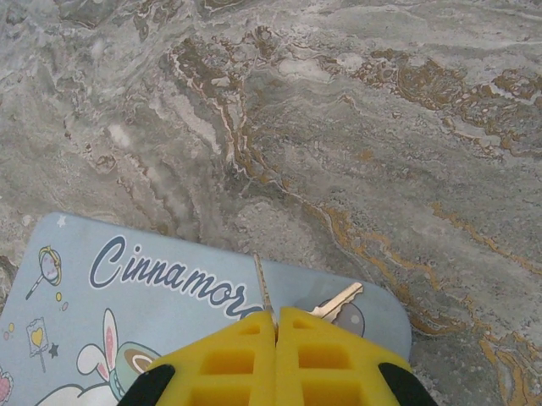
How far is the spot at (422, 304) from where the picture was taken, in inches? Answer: 6.2in
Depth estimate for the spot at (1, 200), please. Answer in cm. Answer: 30.5cm
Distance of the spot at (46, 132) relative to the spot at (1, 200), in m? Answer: 0.076m
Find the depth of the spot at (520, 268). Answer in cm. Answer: 14.6cm
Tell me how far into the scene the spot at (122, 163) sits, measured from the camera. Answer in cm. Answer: 25.8cm
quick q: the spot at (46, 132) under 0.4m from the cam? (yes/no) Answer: yes
